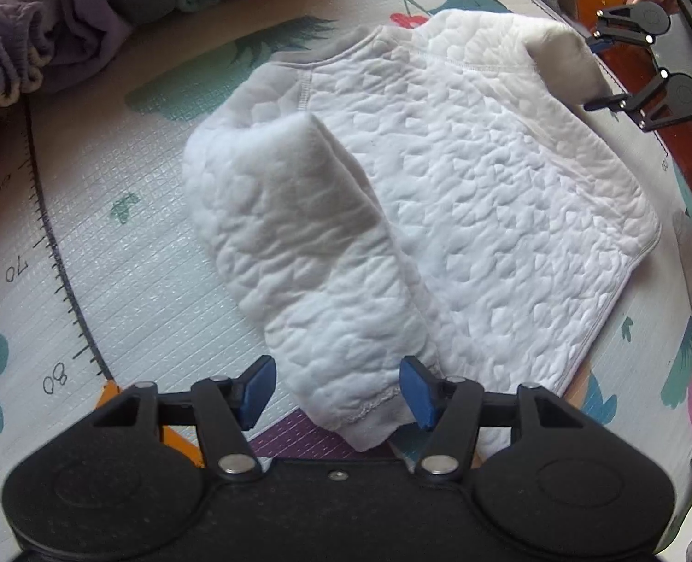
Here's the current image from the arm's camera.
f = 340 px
play mat visible: yes
